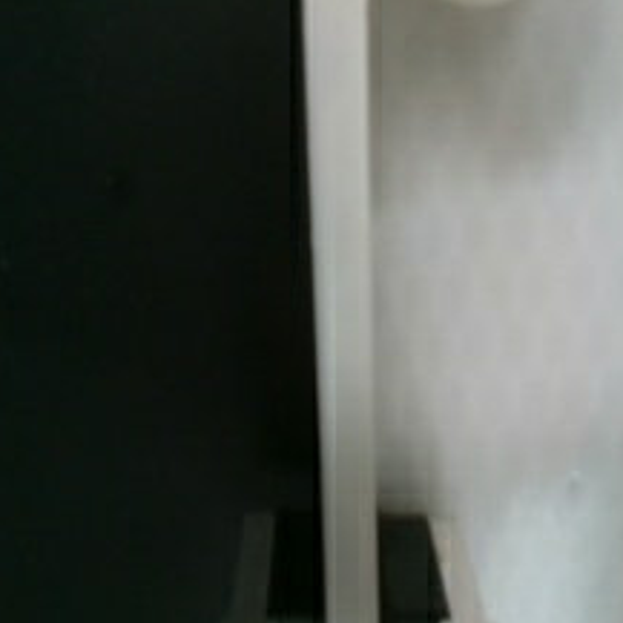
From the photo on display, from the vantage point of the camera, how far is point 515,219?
0.257 feet

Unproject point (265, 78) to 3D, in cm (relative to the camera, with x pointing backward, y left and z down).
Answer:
(-7.9, 0.8, -2.3)

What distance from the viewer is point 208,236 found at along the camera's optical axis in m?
0.084

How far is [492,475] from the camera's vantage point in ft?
0.233

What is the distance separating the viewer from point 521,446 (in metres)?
0.070

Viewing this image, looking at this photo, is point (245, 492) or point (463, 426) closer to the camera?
point (463, 426)

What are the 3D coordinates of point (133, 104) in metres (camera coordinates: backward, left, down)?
(-0.081, 0.032, -0.021)

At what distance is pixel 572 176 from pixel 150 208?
7.4 centimetres

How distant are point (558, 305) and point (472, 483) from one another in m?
0.026

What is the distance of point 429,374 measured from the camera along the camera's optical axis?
6.9 cm

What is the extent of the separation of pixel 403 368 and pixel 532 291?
27 millimetres

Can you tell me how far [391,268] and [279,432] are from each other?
32mm

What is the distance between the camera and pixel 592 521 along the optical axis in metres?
0.086

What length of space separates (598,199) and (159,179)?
0.077 meters

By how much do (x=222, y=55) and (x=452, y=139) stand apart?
40 mm

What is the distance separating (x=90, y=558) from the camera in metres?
0.096

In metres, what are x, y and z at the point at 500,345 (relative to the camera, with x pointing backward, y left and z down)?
(-0.071, -0.030, 0.003)

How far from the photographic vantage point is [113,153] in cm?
8.3

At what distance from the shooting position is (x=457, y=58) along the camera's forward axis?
74 mm

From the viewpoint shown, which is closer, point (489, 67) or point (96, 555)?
point (489, 67)
